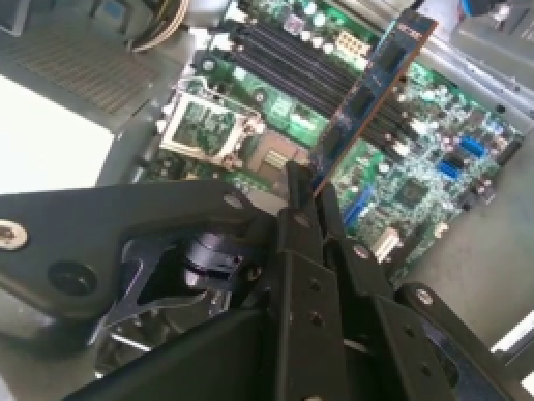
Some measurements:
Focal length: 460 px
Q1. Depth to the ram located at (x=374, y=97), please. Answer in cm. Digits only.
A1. 14.0

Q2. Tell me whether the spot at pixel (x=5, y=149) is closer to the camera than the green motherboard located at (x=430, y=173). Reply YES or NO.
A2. YES

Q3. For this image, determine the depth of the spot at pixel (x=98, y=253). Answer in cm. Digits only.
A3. 7.7

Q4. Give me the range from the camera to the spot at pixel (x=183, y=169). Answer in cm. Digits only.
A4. 38.2

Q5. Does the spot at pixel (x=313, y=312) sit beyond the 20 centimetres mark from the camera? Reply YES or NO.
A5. NO

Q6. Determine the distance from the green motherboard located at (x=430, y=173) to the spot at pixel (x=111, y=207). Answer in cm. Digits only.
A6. 32.6

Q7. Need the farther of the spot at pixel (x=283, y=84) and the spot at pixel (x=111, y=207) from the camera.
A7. spot at pixel (x=283, y=84)

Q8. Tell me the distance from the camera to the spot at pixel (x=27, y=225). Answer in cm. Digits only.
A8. 7.5

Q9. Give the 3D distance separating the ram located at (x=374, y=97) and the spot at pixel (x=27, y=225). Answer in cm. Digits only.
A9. 10.2

